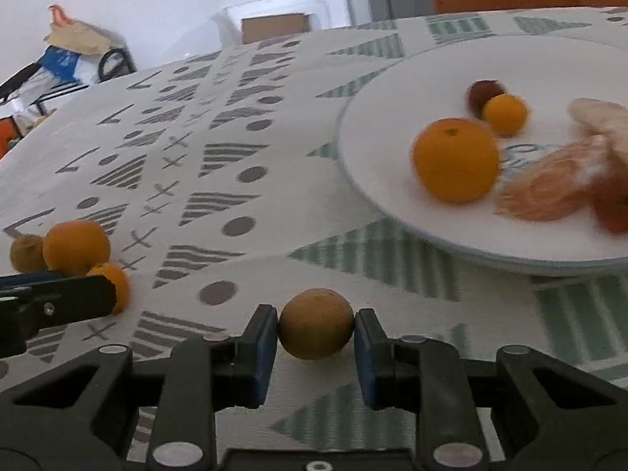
[request] To swap the wrinkled red fruit near (616, 192) and the small orange fruit near (456, 160), which way should someone at the camera slide the small orange fruit near (456, 160), left or right?
[reply] right
[request] A person faces the camera. To push the wrinkled red fruit near (616, 192) toward the small orange fruit near (456, 160), which way should they slide it, their left or right?
[reply] right
[request] Which side of the image is free of the white plate near (420, 91), right or left?
[reply] left
